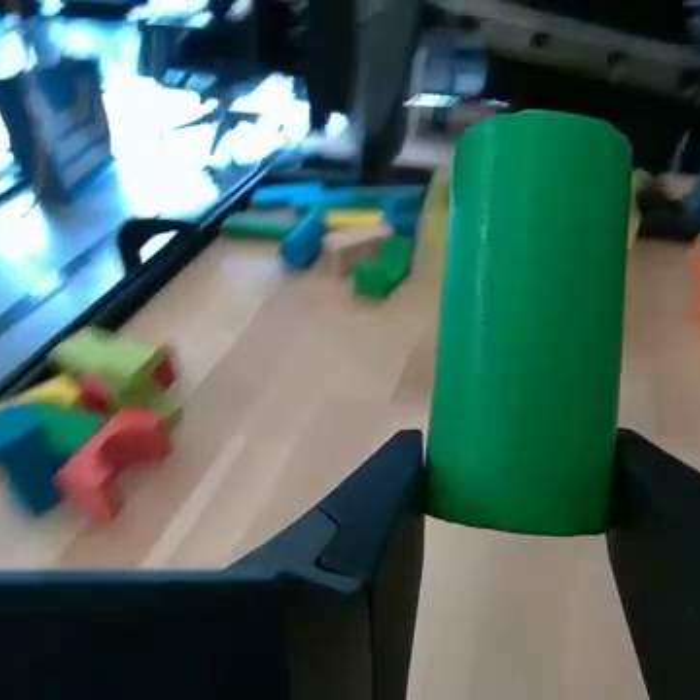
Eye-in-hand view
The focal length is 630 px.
If you measured from the camera, would the blue block located at column 302, row 244 or the green cylinder be closer? Use a full sentence.
The nearer to the camera, of the blue block located at column 302, row 244 and the green cylinder, is the green cylinder.
How wide does the green cylinder measure? Use a full sentence.
The real-world width of the green cylinder is close to 0.03 m.
How much length does the green cylinder have? Use a full sentence.
The actual length of the green cylinder is close to 0.06 m.
Please compute the straight-line distance between the green cylinder located at column 531, row 329 and the blue block located at column 302, row 244. Use a full sentence.
In the real scene, the green cylinder located at column 531, row 329 and the blue block located at column 302, row 244 are separated by 0.53 m, point to point.
